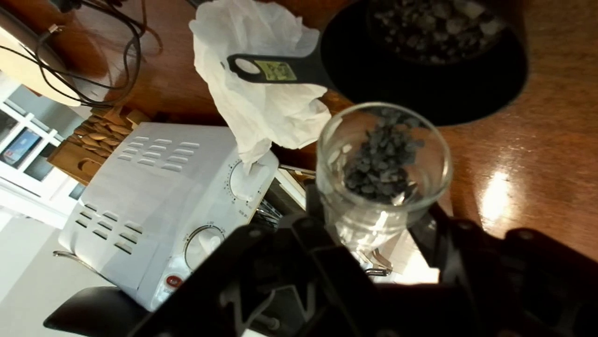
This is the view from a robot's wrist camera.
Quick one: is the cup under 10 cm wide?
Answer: yes
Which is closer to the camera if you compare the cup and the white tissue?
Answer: cup
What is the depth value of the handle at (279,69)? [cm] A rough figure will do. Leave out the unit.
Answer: 19
